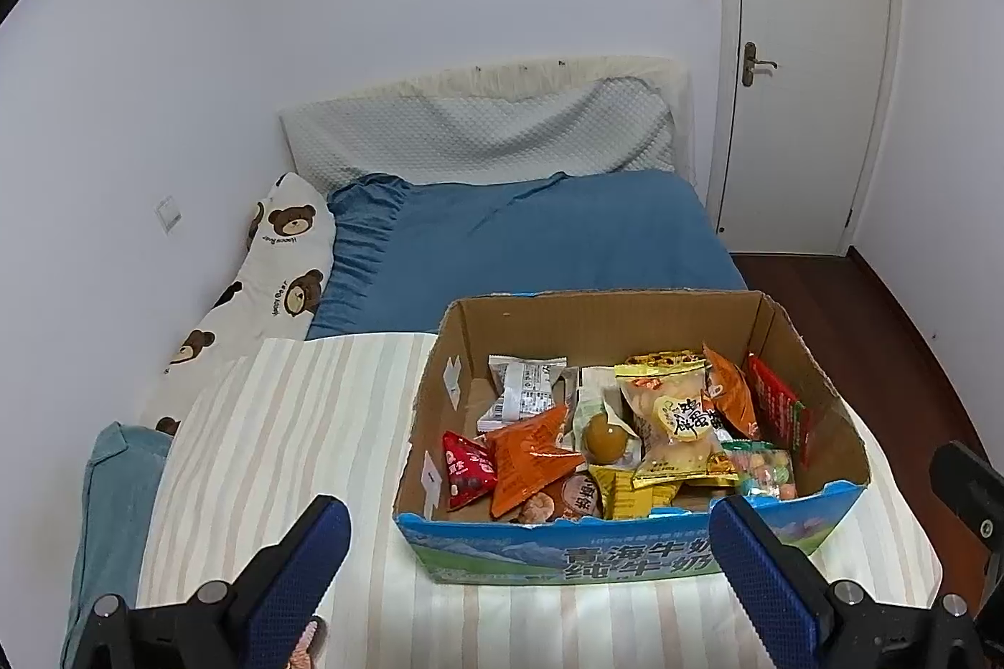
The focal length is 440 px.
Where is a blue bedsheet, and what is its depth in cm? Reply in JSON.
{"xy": [525, 242], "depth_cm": 120.3}
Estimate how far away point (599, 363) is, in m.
0.467
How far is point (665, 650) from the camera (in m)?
0.270
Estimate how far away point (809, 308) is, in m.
1.555
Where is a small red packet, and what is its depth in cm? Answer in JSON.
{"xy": [464, 468], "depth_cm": 35.6}
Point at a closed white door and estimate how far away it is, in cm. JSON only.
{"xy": [809, 63], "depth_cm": 111.5}
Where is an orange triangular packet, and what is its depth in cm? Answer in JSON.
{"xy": [529, 457], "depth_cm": 34.4}
